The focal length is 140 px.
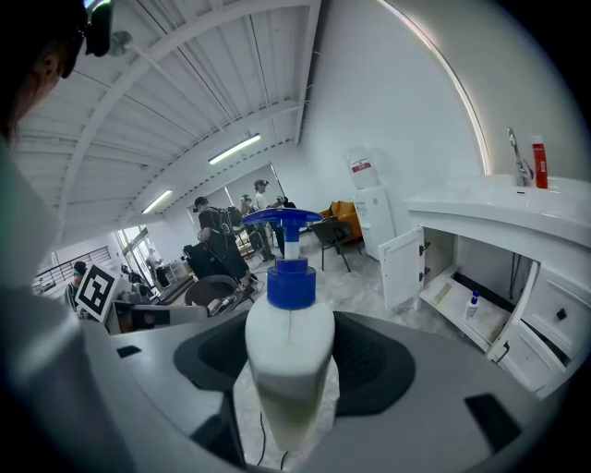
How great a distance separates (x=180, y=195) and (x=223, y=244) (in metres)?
3.694

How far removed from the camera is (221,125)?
77.83 inches

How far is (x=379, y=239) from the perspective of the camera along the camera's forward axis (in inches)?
59.20

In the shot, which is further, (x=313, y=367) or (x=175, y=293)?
(x=175, y=293)

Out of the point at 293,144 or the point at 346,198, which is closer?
the point at 346,198

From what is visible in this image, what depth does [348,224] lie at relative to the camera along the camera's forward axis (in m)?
1.622

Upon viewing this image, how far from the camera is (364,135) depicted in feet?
4.229

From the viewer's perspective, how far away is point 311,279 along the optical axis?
7.3 cm

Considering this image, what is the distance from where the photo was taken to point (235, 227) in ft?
6.624

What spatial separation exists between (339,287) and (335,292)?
83 mm

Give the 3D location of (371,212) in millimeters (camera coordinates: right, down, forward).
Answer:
(868, -320, 1427)

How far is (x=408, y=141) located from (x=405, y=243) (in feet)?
3.099

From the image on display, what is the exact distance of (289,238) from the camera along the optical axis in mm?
72

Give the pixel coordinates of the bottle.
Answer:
(288, 388)

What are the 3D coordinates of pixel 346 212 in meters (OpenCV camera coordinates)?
(0.911, -0.510, 2.294)

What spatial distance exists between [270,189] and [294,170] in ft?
3.196

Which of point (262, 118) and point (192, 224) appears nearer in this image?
point (262, 118)

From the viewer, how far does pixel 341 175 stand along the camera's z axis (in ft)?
7.506
